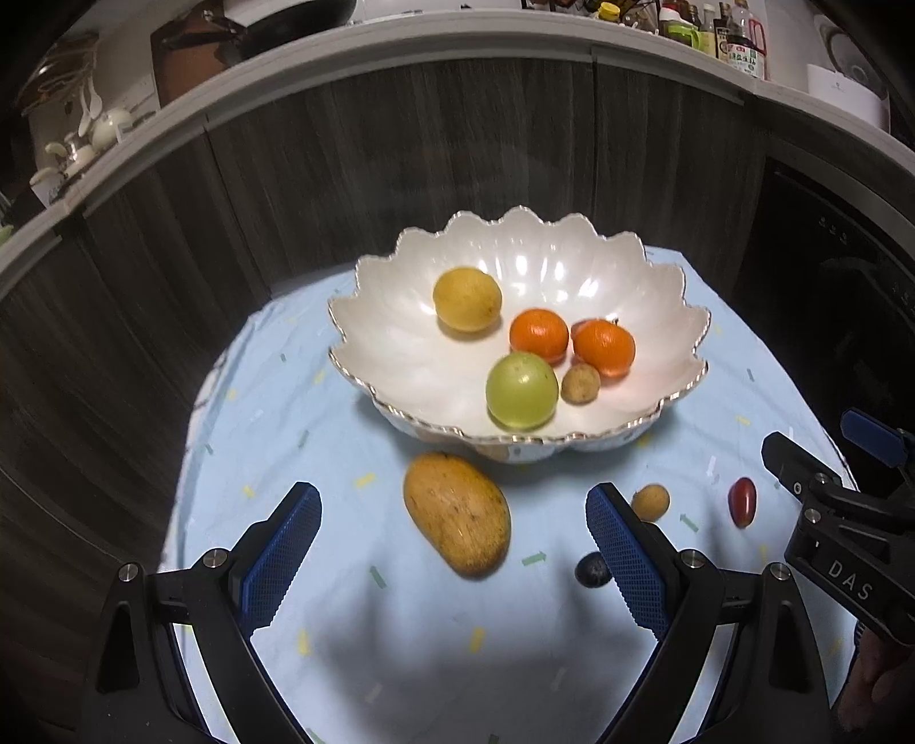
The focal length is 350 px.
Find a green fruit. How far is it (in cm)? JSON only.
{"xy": [522, 390], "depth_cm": 20.6}
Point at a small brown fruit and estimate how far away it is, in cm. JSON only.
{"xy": [580, 383], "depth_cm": 22.4}
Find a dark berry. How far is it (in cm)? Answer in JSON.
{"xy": [592, 570], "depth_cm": 15.8}
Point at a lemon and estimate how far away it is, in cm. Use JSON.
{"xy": [466, 299], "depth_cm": 26.3}
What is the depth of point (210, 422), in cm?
25.8
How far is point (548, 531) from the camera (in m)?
0.18
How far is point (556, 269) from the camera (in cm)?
32.5
